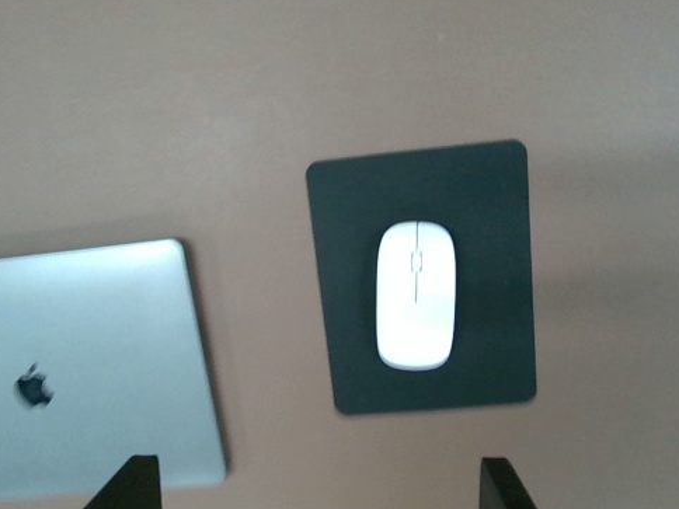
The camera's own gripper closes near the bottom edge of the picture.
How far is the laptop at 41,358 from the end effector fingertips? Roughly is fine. 38 cm
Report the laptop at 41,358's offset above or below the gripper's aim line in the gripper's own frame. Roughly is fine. down 3 cm
